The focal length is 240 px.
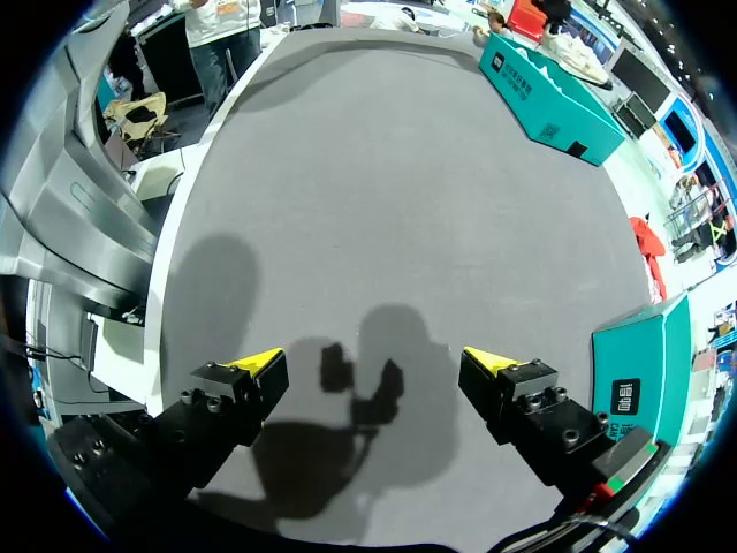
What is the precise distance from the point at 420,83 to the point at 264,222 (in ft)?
1.454

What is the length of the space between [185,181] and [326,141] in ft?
0.807

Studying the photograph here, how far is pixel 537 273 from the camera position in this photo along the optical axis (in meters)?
0.281

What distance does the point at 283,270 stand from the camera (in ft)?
0.852

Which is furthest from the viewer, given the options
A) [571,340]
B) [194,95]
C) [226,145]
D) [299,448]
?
[194,95]

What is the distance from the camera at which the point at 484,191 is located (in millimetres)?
319

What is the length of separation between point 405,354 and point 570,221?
0.370 m

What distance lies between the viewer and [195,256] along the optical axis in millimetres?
257

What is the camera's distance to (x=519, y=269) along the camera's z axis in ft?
0.922

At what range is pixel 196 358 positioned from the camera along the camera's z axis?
0.708ft

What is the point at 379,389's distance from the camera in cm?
22.4

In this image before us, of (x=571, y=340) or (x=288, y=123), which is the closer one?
(x=571, y=340)

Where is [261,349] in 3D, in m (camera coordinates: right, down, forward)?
(-0.115, 0.088, 0.229)

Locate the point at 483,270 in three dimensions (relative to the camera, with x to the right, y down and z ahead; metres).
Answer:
(0.137, 0.005, 0.276)

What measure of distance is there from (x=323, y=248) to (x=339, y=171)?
11.5cm

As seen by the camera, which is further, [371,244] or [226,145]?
[226,145]

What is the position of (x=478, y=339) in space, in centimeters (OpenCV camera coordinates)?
(12.1, 8.3, 24.8)

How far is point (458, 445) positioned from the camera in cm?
20.5

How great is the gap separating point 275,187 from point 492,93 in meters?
0.559

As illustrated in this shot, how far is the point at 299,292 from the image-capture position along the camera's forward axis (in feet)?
0.831

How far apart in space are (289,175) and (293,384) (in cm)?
25.9

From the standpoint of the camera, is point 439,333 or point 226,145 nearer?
point 439,333

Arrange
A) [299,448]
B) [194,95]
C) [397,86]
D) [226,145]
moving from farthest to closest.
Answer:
[194,95]
[397,86]
[226,145]
[299,448]
